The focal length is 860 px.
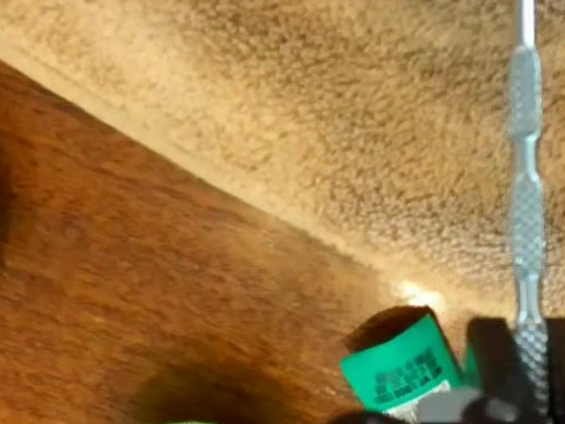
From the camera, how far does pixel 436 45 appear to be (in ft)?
0.723

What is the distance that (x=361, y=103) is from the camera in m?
0.228

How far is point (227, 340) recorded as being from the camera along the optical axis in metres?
0.269

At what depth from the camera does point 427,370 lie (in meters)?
0.252

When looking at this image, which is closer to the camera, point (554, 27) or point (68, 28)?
point (554, 27)

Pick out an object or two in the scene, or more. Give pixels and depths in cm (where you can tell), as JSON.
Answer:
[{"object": "orange towel", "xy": [261, 68], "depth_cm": 22.4}, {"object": "brown table", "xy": [94, 306], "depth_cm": 27.1}, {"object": "spatula", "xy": [527, 187]}]

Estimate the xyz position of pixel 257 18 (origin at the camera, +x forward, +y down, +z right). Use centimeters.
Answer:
(22.3, -4.8, -0.6)

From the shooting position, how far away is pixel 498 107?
0.225 m

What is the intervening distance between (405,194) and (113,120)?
0.272ft

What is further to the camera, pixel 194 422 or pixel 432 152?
pixel 194 422

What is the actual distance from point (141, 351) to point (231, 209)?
0.192 feet

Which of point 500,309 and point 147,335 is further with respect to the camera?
point 147,335

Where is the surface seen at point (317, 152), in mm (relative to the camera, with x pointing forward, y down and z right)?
(231, -16, 9)

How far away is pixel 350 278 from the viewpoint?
25.5 centimetres

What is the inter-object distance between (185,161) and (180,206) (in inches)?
0.57

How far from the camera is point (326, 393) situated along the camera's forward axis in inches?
10.70

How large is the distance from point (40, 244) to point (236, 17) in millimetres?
94

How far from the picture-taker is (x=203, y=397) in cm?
27.8
